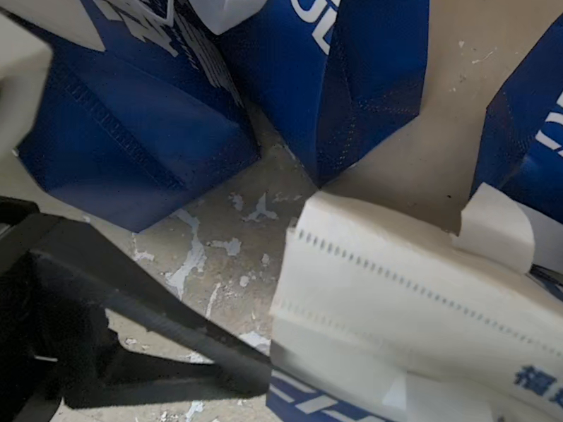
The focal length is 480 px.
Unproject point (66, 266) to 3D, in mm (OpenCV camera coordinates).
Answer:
(-62, 15, 163)

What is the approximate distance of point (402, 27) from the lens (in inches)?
11.16

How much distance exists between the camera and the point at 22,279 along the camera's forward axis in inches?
6.43

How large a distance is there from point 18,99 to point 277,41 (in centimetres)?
19.8

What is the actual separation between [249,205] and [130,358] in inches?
8.66

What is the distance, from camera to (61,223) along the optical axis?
0.573ft

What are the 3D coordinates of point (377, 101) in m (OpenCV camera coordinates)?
(0.074, -0.077, 0.349)

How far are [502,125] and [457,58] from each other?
3.84 inches

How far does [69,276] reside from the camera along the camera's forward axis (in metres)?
0.164

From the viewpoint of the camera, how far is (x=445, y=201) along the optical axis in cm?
38.0

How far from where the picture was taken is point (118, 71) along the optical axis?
0.888 feet

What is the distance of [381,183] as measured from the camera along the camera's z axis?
39.4cm

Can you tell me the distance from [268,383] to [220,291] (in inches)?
8.85

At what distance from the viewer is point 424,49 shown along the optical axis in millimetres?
306

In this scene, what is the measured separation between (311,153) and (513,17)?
0.256 meters

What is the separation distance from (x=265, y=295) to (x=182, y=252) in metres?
0.073

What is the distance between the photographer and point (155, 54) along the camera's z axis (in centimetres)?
27.2

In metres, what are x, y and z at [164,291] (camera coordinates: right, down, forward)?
(-0.035, 0.024, 0.169)
